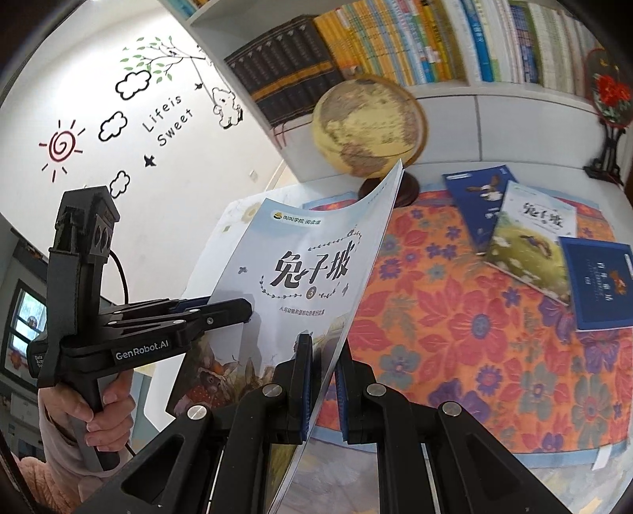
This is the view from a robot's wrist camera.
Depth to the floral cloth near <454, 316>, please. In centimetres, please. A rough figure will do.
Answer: 31 centimetres
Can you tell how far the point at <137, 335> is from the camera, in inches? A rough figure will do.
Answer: 4 inches
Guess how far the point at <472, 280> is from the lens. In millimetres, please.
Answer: 322 millimetres
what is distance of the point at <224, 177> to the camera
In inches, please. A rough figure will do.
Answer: 68 inches
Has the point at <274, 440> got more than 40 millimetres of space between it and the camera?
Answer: Yep
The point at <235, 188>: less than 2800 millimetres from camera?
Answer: Yep
